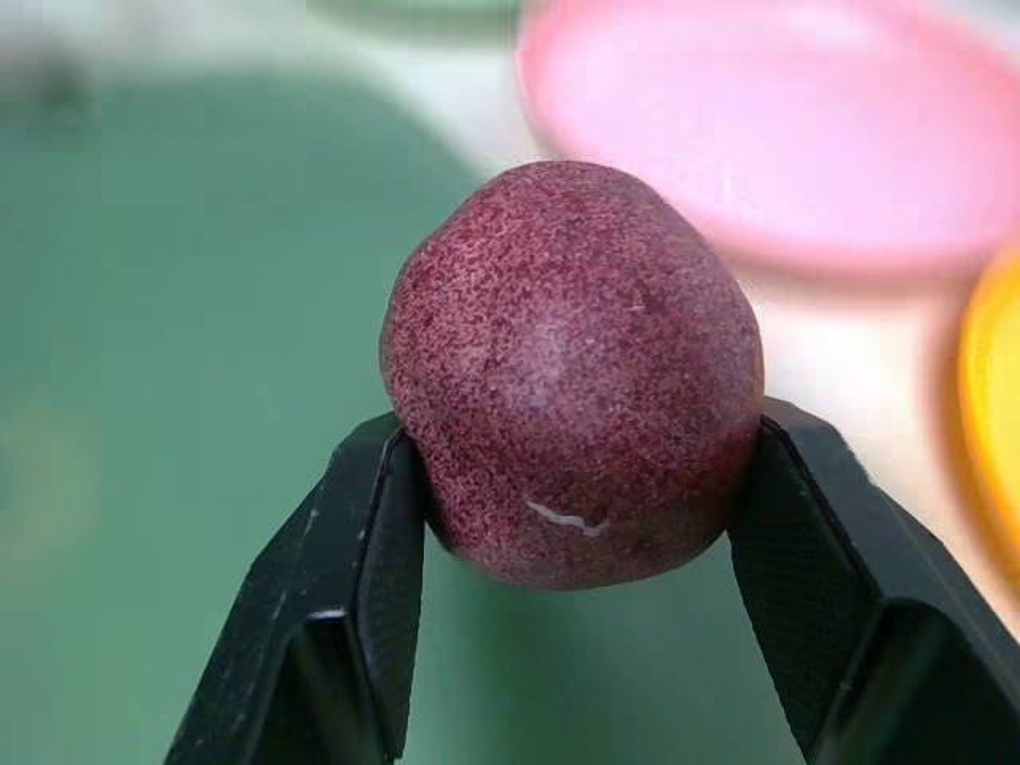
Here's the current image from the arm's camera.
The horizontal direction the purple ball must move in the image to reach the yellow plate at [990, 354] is right.
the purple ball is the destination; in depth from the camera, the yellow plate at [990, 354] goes closer
